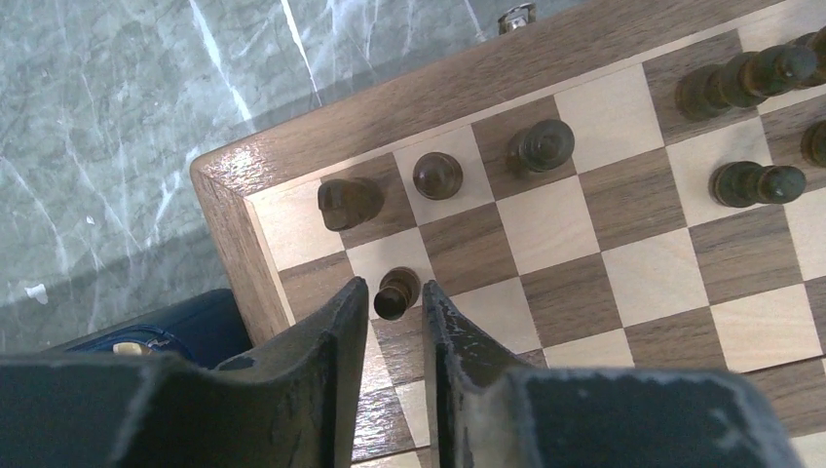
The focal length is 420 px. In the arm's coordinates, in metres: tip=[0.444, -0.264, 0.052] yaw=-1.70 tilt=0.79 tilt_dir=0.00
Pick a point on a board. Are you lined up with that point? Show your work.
Board: pixel (589, 257)
Going straight down, the gripper lands at: (394, 286)
Offset right in the image ≈ 0.070 m
Offset up in the image ≈ 0.010 m
Image right, in the arm's axes = (cos(yaw), sin(yaw)) = (cos(-1.70), sin(-1.70)) = (-0.129, -0.992)
Image up, in the arm's axes = (-sin(yaw), cos(yaw)) = (0.992, -0.129)
Move = offset right × image right + offset up × image up = 0.070 × (-0.129, -0.992) + 0.010 × (0.992, -0.129) = (0.001, -0.071) m
New position = tip + move = (0.444, -0.264) + (0.001, -0.071) = (0.445, -0.335) m
Length of the move = √(0.001² + (-0.071)²) = 0.071 m
Lined up (within 0.02 m)? 0.071 ≥ 0.02, so no
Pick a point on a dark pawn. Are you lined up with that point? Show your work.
Dark pawn: pixel (747, 184)
Going straight down, the gripper lands at: (394, 286)
Offset right in the image ≈ 0.112 m
Offset up in the image ≈ 0.037 m
Image right, in the arm's axes = (cos(yaw), sin(yaw)) = (cos(-1.70), sin(-1.70)) = (-0.129, -0.992)
Image up, in the arm's axes = (-sin(yaw), cos(yaw)) = (0.992, -0.129)
Move = offset right × image right + offset up × image up = 0.112 × (-0.129, -0.992) + 0.037 × (0.992, -0.129) = (0.022, -0.116) m
New position = tip + move = (0.444, -0.264) + (0.022, -0.116) = (0.466, -0.380) m
Length of the move = √(0.022² + (-0.116)²) = 0.118 m
Lined up (within 0.02 m)? 0.118 ≥ 0.02, so no
